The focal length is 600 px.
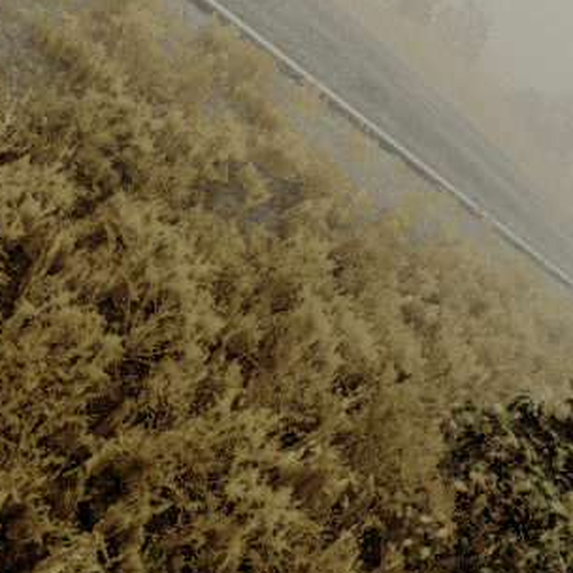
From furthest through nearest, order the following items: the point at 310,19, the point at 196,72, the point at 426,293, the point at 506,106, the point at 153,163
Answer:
1. the point at 506,106
2. the point at 310,19
3. the point at 426,293
4. the point at 196,72
5. the point at 153,163

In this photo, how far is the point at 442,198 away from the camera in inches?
393

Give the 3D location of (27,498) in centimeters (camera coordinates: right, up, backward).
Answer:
(-105, -83, -291)

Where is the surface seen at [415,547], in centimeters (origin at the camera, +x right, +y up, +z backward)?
(87, -165, -429)

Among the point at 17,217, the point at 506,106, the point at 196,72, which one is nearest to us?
the point at 17,217

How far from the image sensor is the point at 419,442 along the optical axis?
449 cm

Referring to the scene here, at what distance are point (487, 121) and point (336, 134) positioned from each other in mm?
15515

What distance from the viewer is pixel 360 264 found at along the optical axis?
20.2 feet

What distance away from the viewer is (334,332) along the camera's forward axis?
5.15 metres

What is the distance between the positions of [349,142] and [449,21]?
23.9 meters

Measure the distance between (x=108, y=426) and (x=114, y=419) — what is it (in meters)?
0.05

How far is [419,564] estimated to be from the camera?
441cm

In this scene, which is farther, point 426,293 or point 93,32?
point 426,293

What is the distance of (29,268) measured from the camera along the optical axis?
3.68 metres

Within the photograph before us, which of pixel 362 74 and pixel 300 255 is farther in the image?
pixel 362 74

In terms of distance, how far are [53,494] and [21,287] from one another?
3.69 feet

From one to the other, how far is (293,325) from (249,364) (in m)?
0.44

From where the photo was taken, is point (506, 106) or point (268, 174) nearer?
point (268, 174)

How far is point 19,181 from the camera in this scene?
12.2ft

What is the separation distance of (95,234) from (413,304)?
3670mm

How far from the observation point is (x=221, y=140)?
5.41 metres

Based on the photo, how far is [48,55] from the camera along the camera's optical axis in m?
4.80

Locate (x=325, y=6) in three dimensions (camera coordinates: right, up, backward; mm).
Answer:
(816, 6089, -12247)
